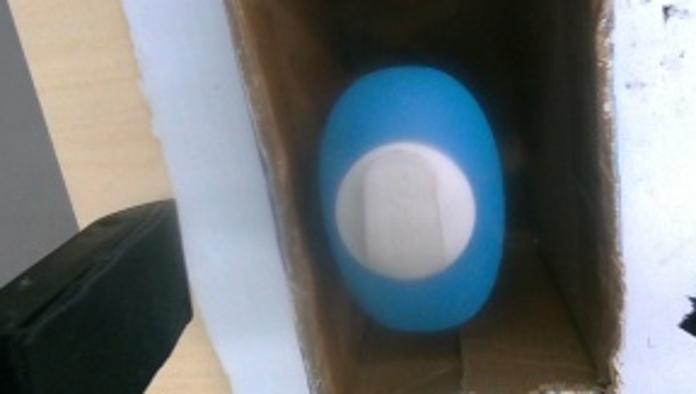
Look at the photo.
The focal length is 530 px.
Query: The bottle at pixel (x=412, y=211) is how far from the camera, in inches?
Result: 4.8 inches
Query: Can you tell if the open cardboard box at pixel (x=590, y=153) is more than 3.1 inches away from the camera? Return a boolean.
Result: true
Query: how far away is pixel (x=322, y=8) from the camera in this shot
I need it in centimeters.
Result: 25.3 centimeters
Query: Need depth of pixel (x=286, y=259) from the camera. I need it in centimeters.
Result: 16.4 centimeters
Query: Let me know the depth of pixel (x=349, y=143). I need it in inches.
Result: 5.1 inches
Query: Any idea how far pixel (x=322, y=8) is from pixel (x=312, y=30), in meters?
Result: 0.034 meters
